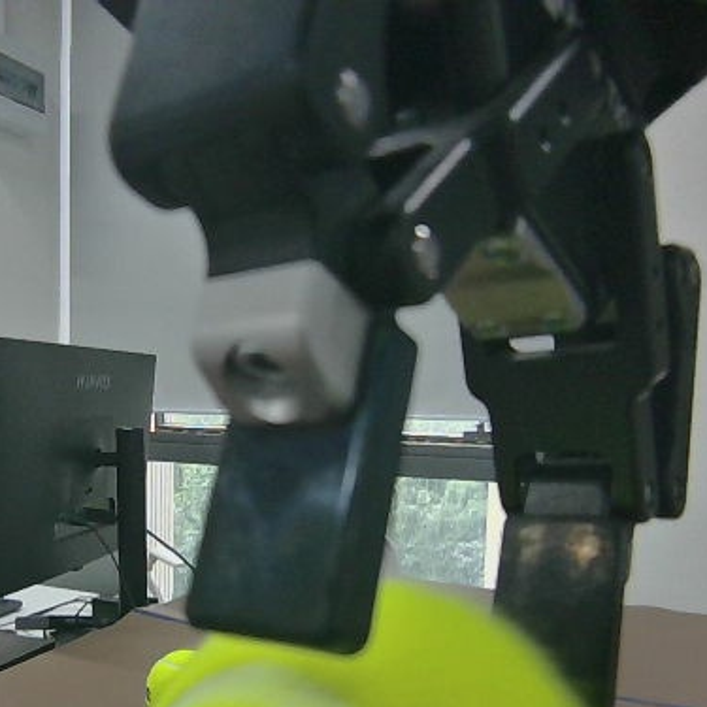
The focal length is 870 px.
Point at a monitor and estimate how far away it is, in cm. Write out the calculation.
Position in the image: (59, 413)
Edges: (53, 577), (61, 345)
Apparent size = √((61 − 53)² + (577 − 345)²) = 232 px
Physical size ≈ 30.6 cm
Depth = focal length × physical size ÷ apparent size = 870 × 30.6 ÷ 232 = 114.8 cm
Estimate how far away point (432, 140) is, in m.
0.11
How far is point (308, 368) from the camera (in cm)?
9.7
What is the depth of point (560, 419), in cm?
18.5
